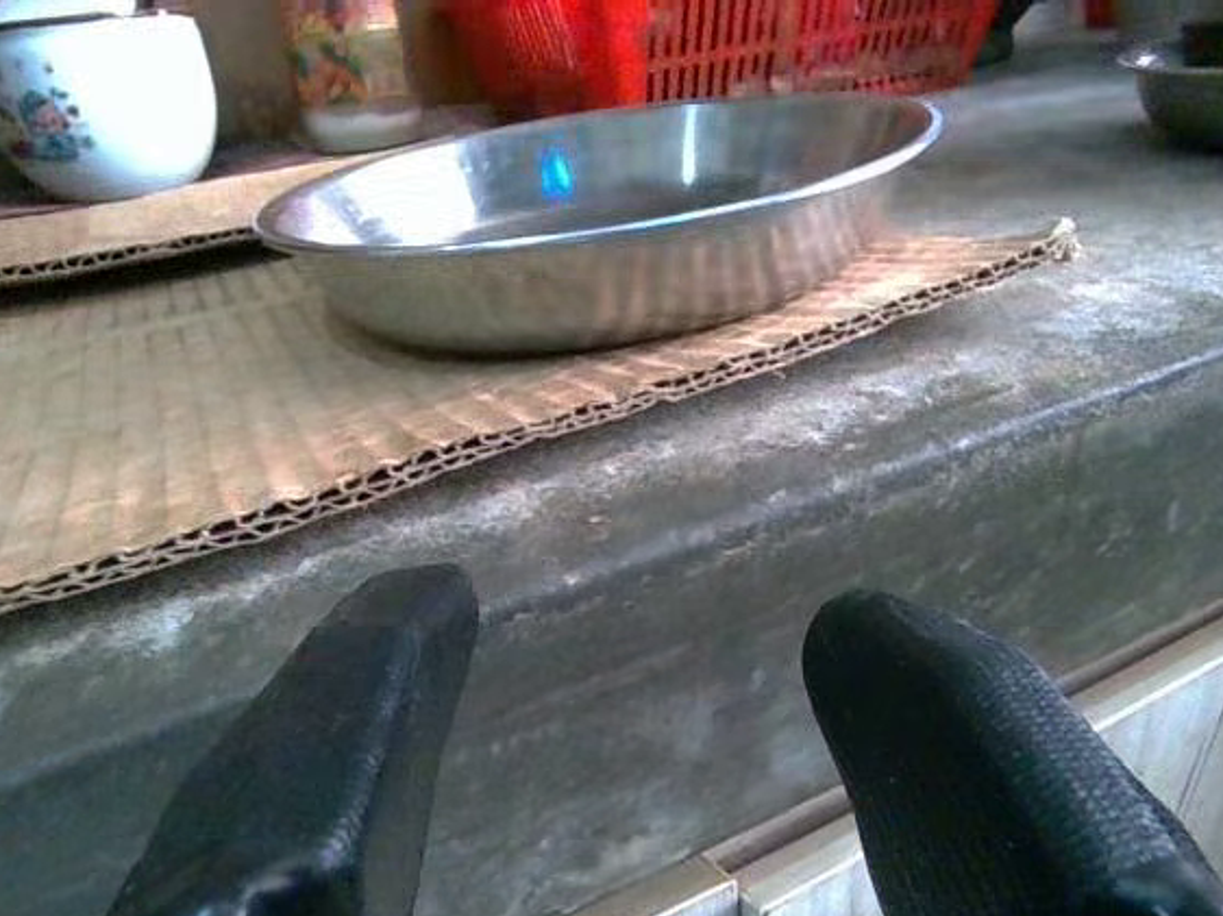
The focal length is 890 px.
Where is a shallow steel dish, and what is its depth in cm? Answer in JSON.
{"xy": [588, 251], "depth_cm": 16.0}
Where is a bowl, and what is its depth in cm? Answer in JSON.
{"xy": [94, 103], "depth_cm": 42.7}
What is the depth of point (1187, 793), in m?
0.255
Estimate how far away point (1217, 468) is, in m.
0.188
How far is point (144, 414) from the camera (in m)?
0.189
